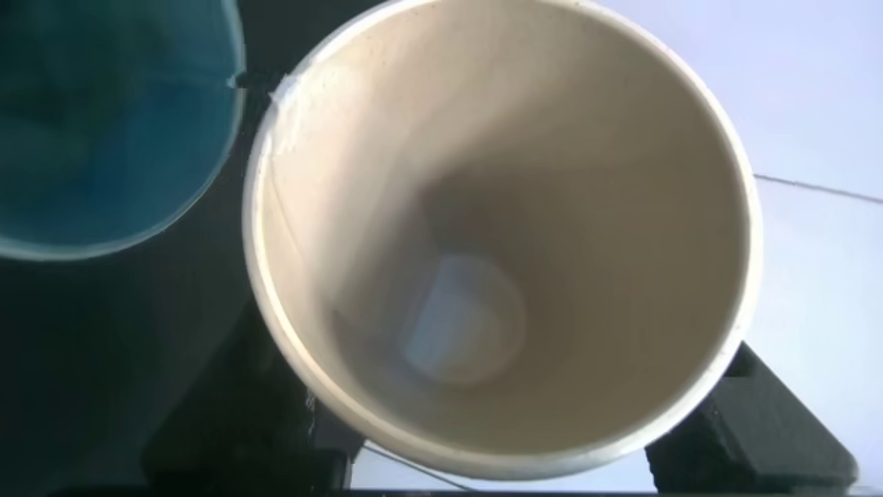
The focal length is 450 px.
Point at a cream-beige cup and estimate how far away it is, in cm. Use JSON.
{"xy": [504, 214], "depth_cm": 13.0}
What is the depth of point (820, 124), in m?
0.390
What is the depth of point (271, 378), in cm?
7.6
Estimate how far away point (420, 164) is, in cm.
11.4
